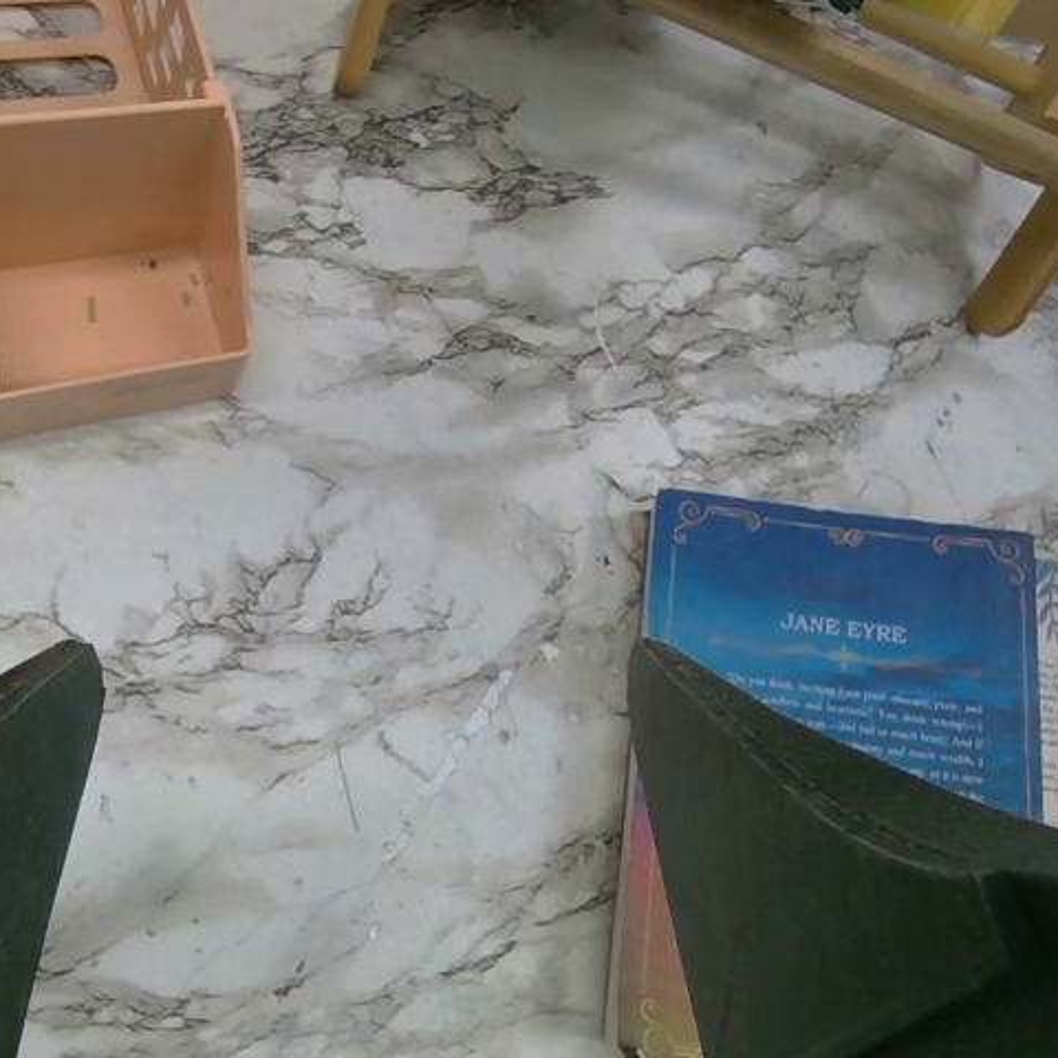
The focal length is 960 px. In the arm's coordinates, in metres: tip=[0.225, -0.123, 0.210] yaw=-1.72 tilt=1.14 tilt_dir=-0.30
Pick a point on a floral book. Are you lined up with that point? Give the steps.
Floral book: pixel (926, 640)
Where the gripper would land, going straight down: (209, 726)
Offset right in the picture ≈ 0.255 m
Offset up in the picture ≈ 0.030 m
Picture right, in the arm's axes = (cos(yaw), sin(yaw)) = (cos(-1.72), sin(-1.72)) = (-0.149, -0.989)
Picture up, in the arm's axes = (-sin(yaw), cos(yaw)) = (0.989, -0.149)
Move = offset right * picture right + offset up * picture up = 0.255 * (-0.149, -0.989) + 0.030 * (0.989, -0.149) = (-0.008, -0.257) m
Goal = tip + move = (0.225, -0.123) + (-0.008, -0.257) = (0.217, -0.380) m
Distance to move = sqrt((-0.008)^2 + (-0.257)^2) = 0.257 m
Lined up (within 0.02 m)? 0.257 >= 0.02, so no
